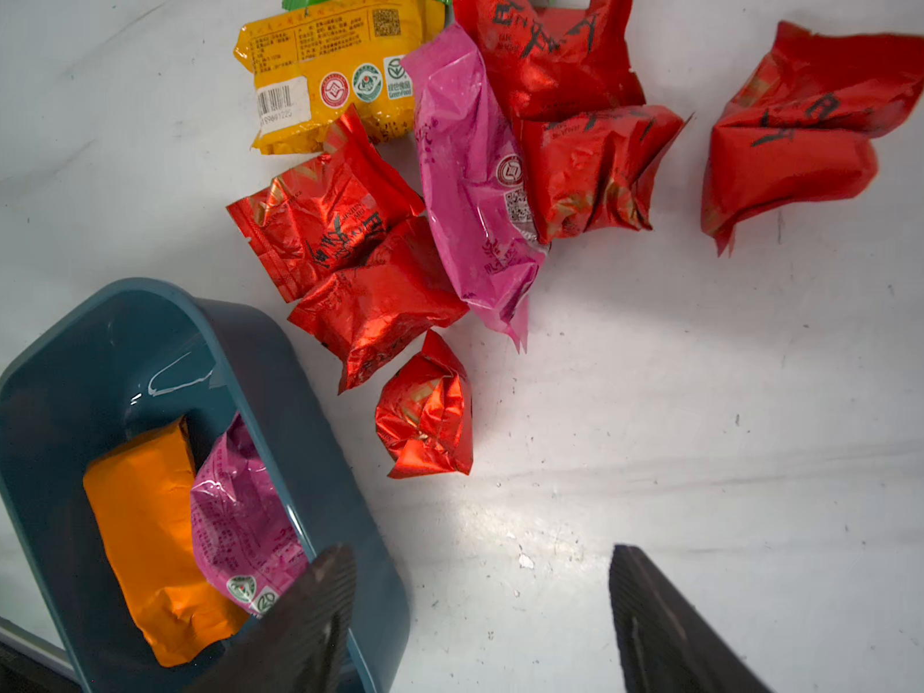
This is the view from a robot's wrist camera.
Q1. Identify whether the white barcode label at pixel (283, 99) is left or right of the gripper in the image.
A1. left

Q2. Identify whether the yellow sachet at pixel (321, 56) is left or right of the gripper in the image.
A2. left

Q3. Identify whether the QR code at pixel (383, 27) is left or right of the gripper in the image.
A3. left

Q4. Which direction and how far sideways to align the fingertips with the pink tea bag at pixel (471, 164) in centimetres?
A4. 0.8 cm to the left

Q5. How far above or below the gripper's pointing line does the QR code at pixel (383, 27) sit in the in-hand camera in centimetres?
A5. 13.2 cm up

Q6. What's the approach-axis offset to the yellow sachet at pixel (321, 56) from the fingertips in centimetres?
A6. 16.4 cm

Q7. What forward advance puts the fingertips level with the QR code at pixel (383, 27) in centimetres?
A7. 16.4 cm

